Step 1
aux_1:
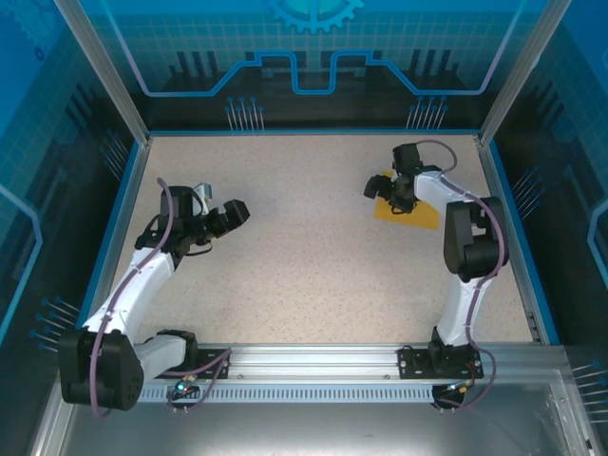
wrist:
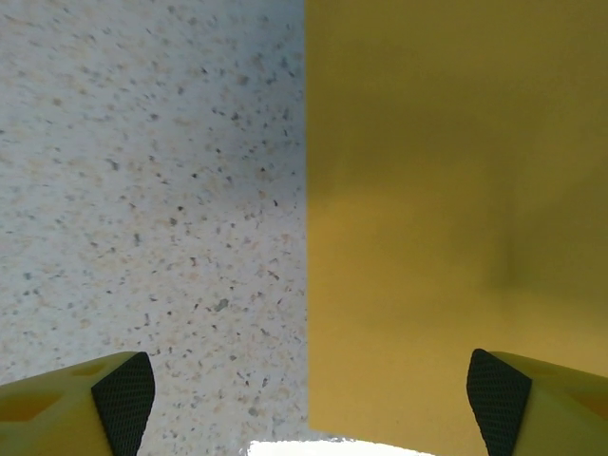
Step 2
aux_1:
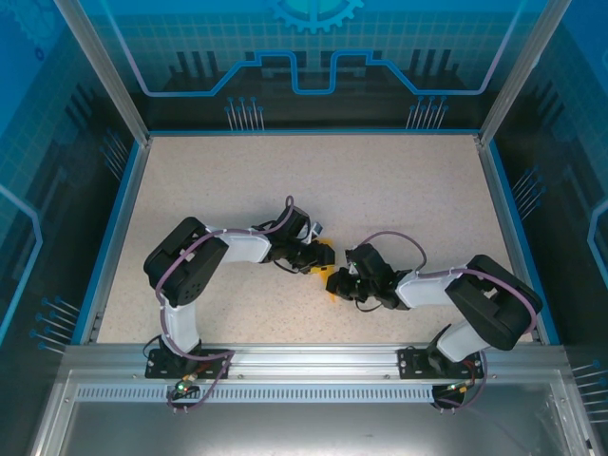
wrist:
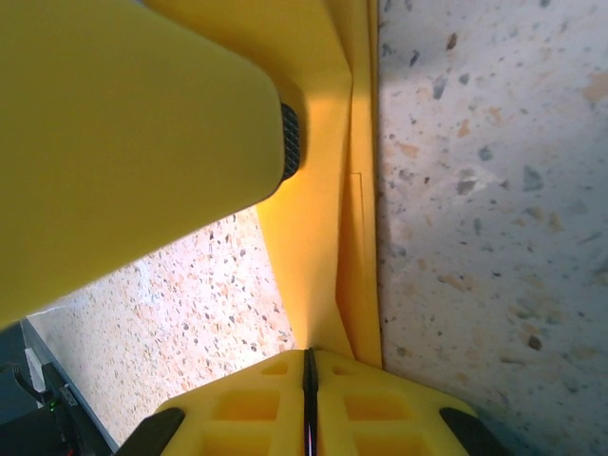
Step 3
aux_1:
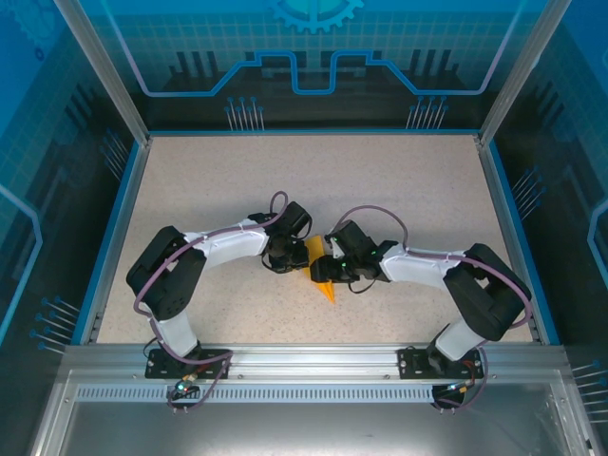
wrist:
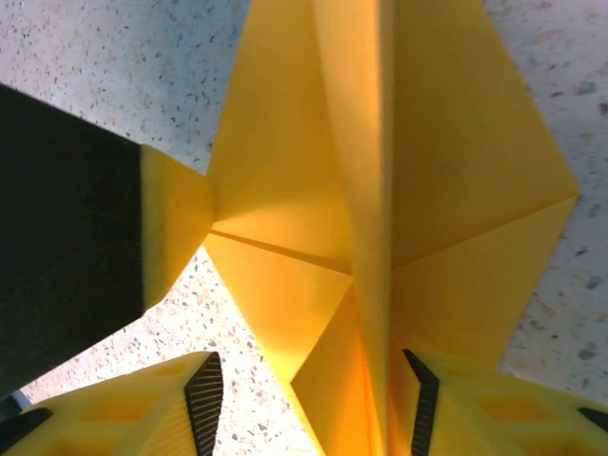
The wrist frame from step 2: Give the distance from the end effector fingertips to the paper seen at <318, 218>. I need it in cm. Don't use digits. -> Four centimetres
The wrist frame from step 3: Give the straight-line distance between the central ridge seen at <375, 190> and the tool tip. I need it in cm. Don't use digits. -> Five centimetres
